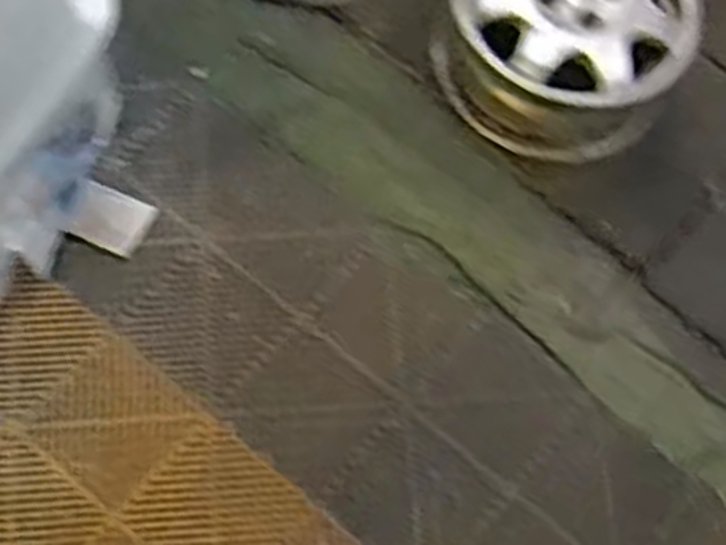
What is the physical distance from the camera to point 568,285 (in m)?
1.692

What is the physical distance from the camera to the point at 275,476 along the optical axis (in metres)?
1.504

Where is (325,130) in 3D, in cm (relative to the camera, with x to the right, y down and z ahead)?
(-6.4, -23.5, 181.3)

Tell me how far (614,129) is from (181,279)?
0.719 meters

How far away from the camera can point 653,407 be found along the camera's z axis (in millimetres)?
1608

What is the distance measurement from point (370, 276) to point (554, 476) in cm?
42.8

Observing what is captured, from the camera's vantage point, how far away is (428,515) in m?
1.478

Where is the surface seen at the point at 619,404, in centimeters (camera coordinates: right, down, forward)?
(38.4, 20.1, 161.1)

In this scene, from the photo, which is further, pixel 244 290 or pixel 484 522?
pixel 244 290

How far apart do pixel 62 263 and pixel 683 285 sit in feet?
3.183

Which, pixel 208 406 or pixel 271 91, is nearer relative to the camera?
pixel 208 406

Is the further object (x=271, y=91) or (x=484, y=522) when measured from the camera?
(x=271, y=91)

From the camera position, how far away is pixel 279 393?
156.6 cm

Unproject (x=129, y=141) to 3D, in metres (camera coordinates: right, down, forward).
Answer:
(-0.362, -0.200, 1.656)

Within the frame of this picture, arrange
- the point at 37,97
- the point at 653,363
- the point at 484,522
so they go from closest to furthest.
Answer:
the point at 37,97, the point at 484,522, the point at 653,363

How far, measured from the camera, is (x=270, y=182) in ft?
5.686

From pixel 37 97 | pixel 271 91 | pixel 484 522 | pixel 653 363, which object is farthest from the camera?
pixel 271 91

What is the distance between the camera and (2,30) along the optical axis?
108.2 centimetres

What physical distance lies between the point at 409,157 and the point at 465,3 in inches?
10.38

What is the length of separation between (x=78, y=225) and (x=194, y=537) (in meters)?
0.486

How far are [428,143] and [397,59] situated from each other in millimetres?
162

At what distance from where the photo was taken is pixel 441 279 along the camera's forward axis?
1.708 meters

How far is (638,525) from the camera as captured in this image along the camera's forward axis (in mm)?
1480
